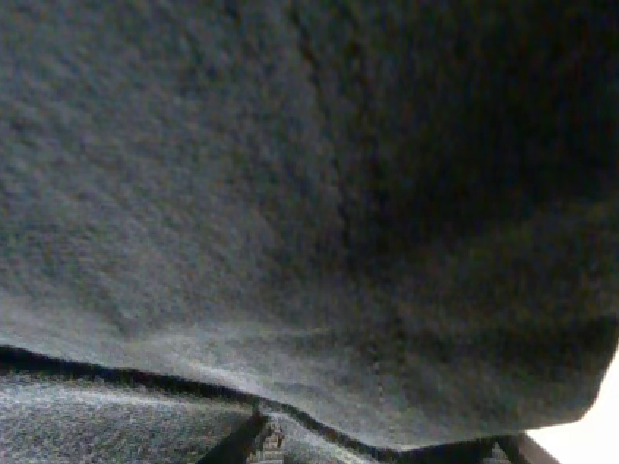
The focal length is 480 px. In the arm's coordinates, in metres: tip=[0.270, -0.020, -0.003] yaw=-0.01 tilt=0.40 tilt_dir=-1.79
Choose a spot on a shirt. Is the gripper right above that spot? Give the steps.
Shirt: at (325, 192)
Where the gripper would land: (376, 436)
Error right in the picture: about -0.007 m
Error up in the picture: about 0.058 m
Picture right, in the arm's axes = (cos(yaw), sin(yaw)) = (cos(-0.01), sin(-0.01)) = (1.000, -0.010)
Picture up, in the arm's axes = (-sin(yaw), cos(yaw)) = (0.010, 1.000)
Move = error right * picture right + error up * picture up = -0.007 * (1.000, -0.010) + 0.058 * (0.010, 1.000) = (-0.006, 0.058) m
New position = tip + move = (0.270, -0.020) + (-0.006, 0.058) = (0.264, 0.038) m
Length of the move = sqrt((-0.006)^2 + 0.058^2) = 0.058 m
Lined up (within 0.02 m)? 0.058 >= 0.02, so no
